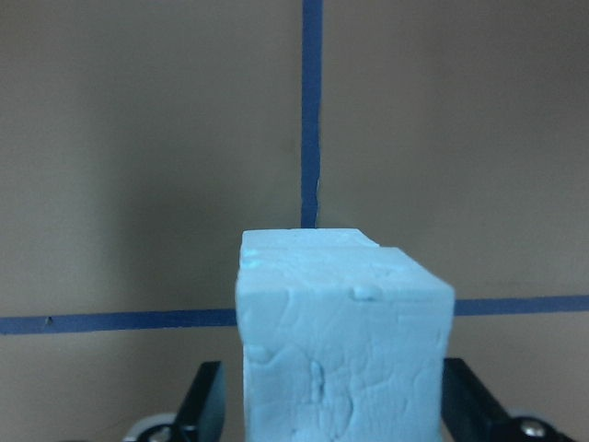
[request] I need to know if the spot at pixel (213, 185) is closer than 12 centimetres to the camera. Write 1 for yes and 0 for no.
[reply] 0
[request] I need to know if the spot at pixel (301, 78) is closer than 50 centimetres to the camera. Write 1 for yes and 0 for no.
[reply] 1
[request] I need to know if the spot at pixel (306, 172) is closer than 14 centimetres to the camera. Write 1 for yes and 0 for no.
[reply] 0
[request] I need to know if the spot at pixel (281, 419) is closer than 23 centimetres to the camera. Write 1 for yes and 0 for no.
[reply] 1
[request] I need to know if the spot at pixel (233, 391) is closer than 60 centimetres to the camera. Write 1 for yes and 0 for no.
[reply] 1
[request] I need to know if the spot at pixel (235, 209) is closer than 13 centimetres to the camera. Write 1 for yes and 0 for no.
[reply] 0
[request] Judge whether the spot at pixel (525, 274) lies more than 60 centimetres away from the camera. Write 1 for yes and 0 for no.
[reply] 0
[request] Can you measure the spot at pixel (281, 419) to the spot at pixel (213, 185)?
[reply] 12.4 centimetres.
